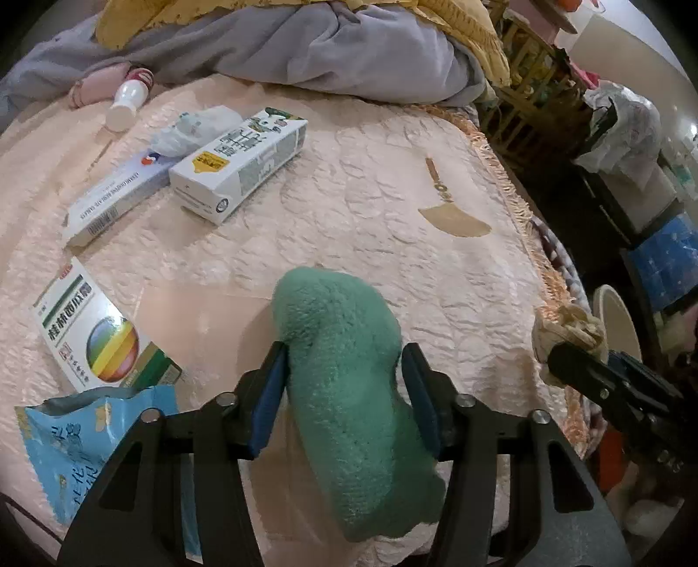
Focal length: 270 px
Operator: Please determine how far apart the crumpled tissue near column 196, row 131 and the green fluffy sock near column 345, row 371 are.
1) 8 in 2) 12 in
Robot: 1
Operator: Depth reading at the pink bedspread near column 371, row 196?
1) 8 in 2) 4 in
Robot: 1
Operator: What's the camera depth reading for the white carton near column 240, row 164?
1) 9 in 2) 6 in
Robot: 2
